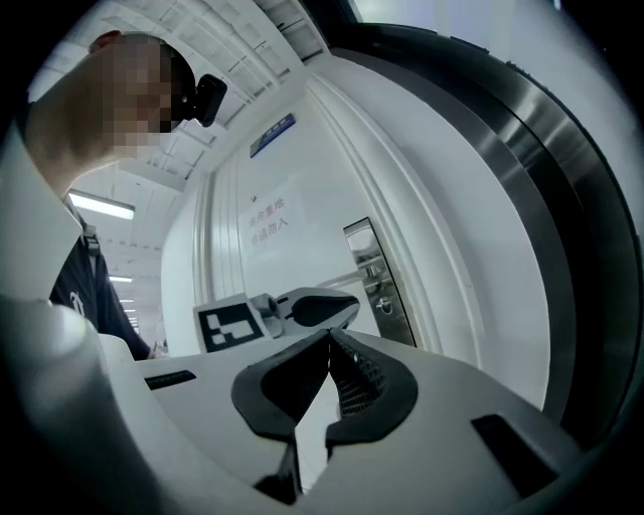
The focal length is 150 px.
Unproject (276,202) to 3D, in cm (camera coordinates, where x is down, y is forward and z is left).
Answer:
(-18.5, 50.7, 16.7)

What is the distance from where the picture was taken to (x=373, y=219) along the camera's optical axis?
0.351m

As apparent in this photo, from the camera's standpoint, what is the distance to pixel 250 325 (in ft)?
0.430

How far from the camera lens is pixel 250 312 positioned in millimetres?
143

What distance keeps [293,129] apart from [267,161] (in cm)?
18.4

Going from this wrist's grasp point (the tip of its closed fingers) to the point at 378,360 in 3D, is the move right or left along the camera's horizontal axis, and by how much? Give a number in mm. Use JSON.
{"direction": "right", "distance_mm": 33}

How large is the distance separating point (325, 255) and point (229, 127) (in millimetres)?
1415

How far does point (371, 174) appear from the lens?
13.02 inches

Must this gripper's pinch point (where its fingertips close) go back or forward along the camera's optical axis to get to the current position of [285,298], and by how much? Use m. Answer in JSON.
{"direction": "forward", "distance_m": 0.097}

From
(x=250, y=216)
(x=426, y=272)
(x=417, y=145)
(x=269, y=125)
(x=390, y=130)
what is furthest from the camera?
(x=269, y=125)

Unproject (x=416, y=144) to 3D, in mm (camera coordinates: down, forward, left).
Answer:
(-279, 297, -233)

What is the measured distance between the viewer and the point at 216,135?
0.963 metres

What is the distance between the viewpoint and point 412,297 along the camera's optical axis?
26.8 cm

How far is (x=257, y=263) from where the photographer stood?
1.655 ft

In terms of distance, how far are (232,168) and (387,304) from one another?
98.0 centimetres

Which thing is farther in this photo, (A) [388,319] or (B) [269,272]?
(B) [269,272]

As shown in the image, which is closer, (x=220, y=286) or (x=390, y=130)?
(x=390, y=130)

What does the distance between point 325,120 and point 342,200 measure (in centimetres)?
35.4

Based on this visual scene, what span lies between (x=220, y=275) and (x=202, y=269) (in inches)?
5.77

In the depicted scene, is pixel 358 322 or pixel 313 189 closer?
pixel 358 322

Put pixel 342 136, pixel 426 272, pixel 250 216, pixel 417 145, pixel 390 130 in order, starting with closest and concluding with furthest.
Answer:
1. pixel 426 272
2. pixel 417 145
3. pixel 390 130
4. pixel 342 136
5. pixel 250 216

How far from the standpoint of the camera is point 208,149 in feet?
3.411

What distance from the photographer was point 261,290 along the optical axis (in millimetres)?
479

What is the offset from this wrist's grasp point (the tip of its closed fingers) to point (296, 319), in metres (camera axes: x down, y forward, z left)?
(0.027, 0.073, 0.027)

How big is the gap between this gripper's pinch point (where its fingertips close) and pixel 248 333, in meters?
0.068

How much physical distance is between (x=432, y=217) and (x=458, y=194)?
100 mm

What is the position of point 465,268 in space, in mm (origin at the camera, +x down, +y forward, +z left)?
(23, 208, -247)
